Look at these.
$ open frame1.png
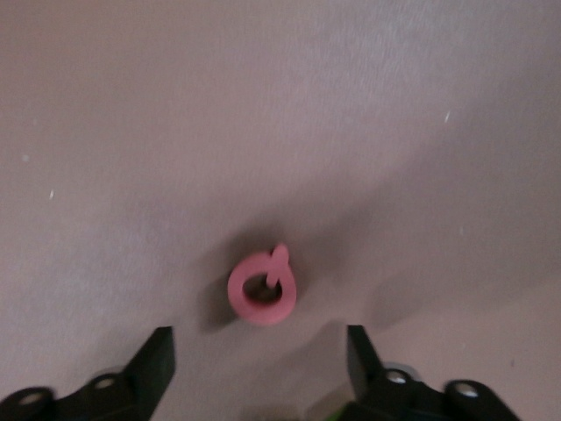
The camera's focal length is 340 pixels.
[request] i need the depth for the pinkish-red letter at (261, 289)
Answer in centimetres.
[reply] 16.6 centimeters
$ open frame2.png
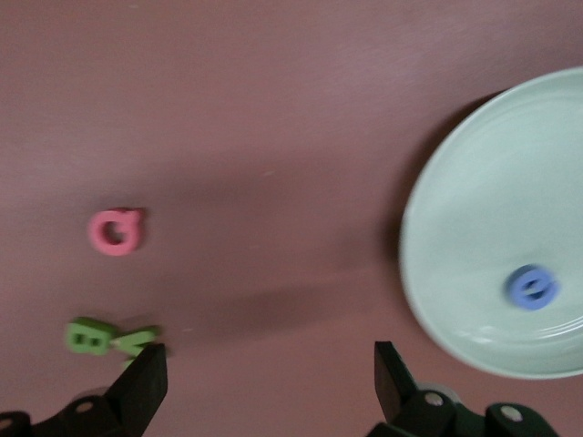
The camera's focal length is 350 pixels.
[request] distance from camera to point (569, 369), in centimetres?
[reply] 23.8 centimeters
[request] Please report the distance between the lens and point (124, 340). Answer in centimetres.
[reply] 26.0 centimeters
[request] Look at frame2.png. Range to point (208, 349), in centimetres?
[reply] 26.8 centimeters
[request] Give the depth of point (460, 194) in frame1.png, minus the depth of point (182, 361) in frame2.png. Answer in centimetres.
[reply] -11.6 centimeters
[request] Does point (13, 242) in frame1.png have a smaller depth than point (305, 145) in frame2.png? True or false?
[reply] True
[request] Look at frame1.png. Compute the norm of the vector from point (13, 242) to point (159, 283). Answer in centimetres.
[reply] 7.6 centimeters
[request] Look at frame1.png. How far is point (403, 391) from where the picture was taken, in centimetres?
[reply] 10.0 centimeters
